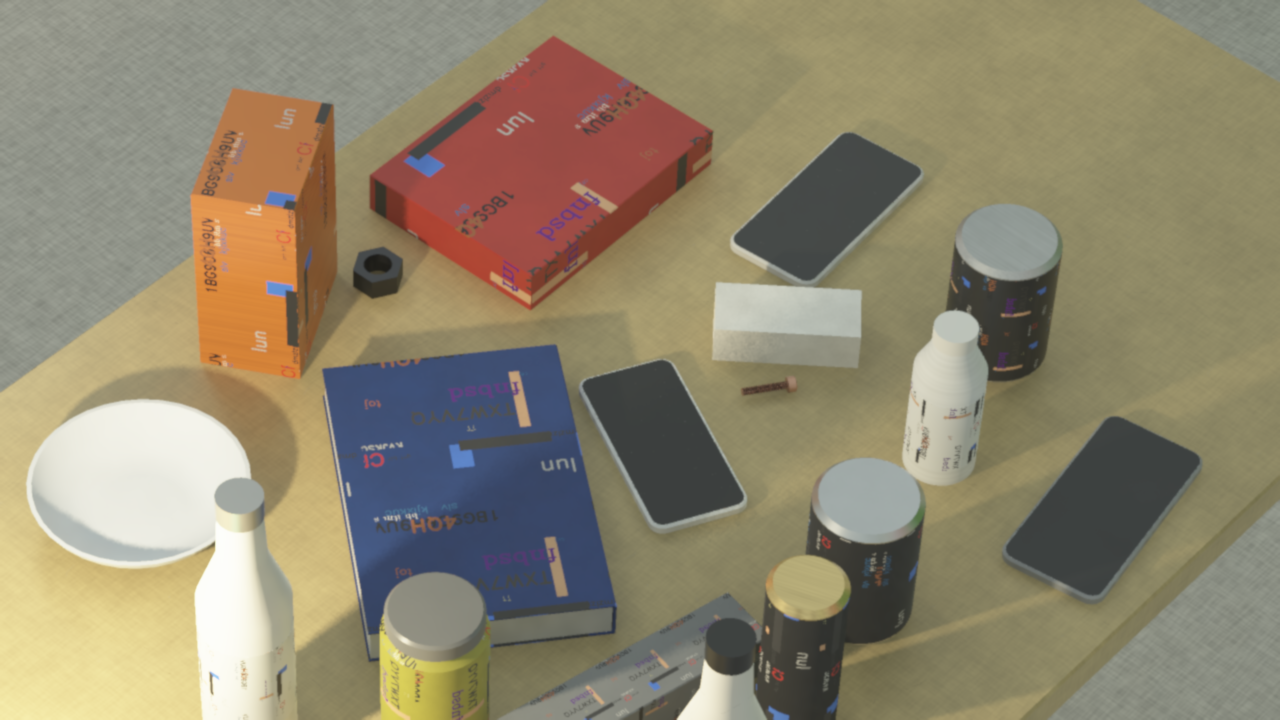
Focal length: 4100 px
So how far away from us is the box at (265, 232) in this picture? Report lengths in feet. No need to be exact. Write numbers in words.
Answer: Nine feet
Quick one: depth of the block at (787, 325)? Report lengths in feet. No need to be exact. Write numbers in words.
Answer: Nine feet
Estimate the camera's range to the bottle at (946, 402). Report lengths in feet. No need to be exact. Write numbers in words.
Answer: Nine feet
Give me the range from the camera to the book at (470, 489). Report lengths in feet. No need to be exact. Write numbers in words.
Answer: Nine feet
